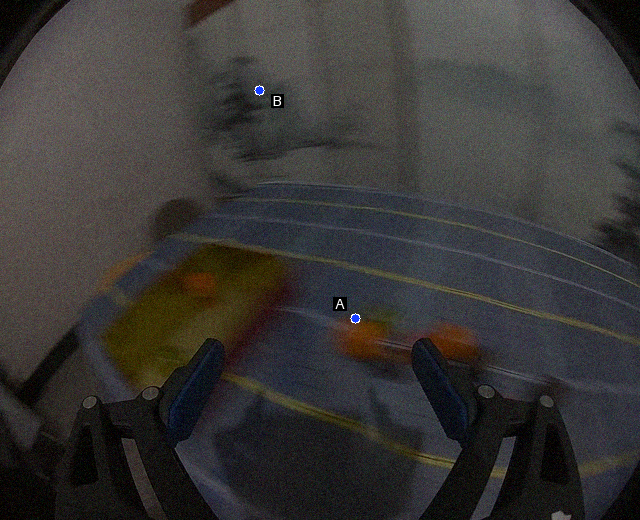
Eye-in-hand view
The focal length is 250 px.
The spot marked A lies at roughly 28.9 cm from the camera.
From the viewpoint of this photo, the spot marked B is 110.7 cm away.
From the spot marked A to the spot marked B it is 142.2 cm.
